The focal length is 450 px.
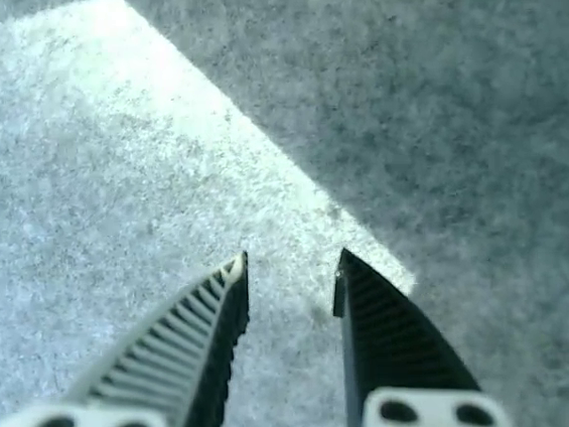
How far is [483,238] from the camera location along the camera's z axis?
150 millimetres

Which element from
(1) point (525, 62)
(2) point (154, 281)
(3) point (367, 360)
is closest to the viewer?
(3) point (367, 360)

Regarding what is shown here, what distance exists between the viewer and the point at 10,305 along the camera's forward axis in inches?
8.09

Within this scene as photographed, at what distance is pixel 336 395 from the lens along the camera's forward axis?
17.0 centimetres

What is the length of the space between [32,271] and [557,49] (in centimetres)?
21.5

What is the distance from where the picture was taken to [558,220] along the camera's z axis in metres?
0.144

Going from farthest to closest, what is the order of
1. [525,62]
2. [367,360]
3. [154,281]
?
[154,281], [525,62], [367,360]

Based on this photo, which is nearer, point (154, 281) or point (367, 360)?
point (367, 360)

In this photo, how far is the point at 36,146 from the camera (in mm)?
189

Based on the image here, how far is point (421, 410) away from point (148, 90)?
0.473ft

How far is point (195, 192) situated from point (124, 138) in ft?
0.118

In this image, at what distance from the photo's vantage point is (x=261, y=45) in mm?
158

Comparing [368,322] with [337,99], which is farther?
[337,99]

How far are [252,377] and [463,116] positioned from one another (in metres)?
0.122

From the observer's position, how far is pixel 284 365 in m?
0.173

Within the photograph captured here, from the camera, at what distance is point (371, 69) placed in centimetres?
15.1

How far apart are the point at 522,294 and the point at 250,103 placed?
11.3cm

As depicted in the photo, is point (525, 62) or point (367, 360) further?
point (525, 62)

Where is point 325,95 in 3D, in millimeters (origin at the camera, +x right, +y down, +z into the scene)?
(14, -41, 155)

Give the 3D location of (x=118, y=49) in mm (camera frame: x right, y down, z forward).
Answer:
(-62, -61, 172)

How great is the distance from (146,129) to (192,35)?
3.9cm

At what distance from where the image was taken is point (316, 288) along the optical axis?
165mm

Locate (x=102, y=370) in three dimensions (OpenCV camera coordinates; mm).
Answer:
(-34, 29, 87)
